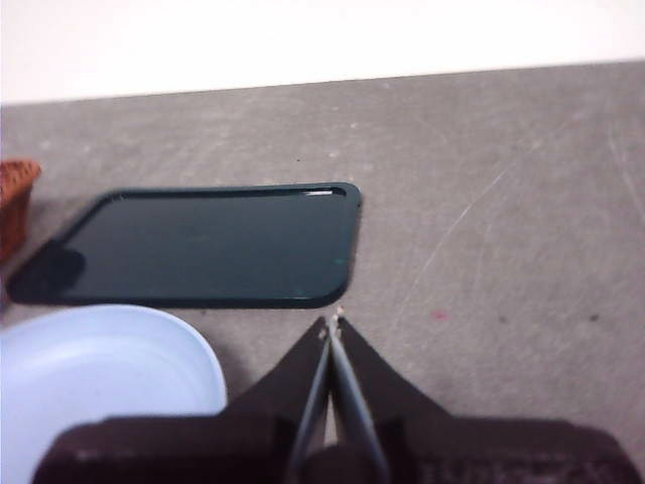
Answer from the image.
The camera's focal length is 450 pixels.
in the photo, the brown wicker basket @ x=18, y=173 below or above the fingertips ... above
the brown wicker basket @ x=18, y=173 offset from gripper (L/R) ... 0.256 m left
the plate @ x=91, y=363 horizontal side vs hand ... left
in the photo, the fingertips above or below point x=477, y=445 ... above
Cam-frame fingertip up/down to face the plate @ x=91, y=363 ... down
